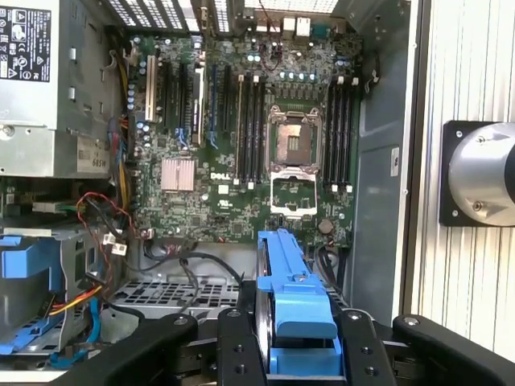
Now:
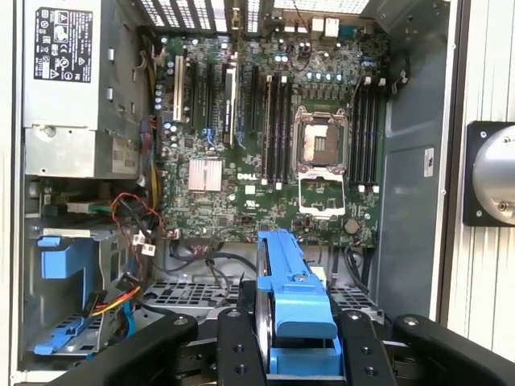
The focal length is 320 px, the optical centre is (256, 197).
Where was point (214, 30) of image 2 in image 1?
[186, 30]
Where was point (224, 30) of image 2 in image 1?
[197, 29]
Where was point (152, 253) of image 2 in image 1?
[123, 253]
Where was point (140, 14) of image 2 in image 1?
[108, 14]
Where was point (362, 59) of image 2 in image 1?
[336, 59]
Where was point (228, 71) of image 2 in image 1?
[196, 70]
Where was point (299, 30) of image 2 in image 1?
[271, 29]
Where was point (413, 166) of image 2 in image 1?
[382, 166]
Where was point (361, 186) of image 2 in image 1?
[334, 186]
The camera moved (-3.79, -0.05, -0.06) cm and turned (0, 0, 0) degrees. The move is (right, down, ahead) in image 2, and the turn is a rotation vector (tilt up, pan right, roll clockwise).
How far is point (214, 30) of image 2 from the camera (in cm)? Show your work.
In image 1: (186, 30)
Lens distortion: small
Corrected for the turn = (186, 30) rotated by (0, 0, 0) degrees = (186, 30)
Disparity in x = 186 − 214 = -28 px
Pixels from centre = 186 − 256 = -70 px
Depth = (focal length × move right − pixels from centre × move ahead) / disparity = (320 × (-3.79) − (-70) × (-0.06)) / (-28) = (-1212.8 − 4.2) / (-28) = -1217 / (-28) = 43.5 cm
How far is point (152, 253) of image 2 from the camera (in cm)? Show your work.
In image 1: (123, 253)
Lens distortion: small
Corrected for the turn = (123, 253) rotated by (0, 0, 0) degrees = (123, 253)
Disparity in x = 123 − 152 = -29 px
Pixels from centre = 123 − 256 = -133 px
Depth = (focal length × move right − pixels from centre × move ahead) / disparity = (320 × (-3.79) − (-133) × (-0.06)) / (-29) = (-1212.8 − 7.98) / (-29) = -1220.78 / (-29) = 42.1 cm
